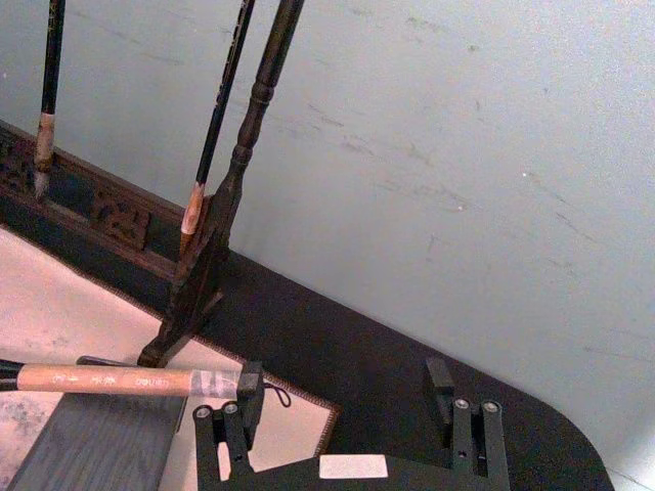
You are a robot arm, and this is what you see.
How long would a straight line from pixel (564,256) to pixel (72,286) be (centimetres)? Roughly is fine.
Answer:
44
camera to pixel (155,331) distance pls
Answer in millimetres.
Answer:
322
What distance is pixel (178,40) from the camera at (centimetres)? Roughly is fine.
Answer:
41
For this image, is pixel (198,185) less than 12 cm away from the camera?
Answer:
Nope.
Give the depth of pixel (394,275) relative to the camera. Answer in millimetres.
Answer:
437
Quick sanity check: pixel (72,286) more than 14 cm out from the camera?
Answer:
Yep.
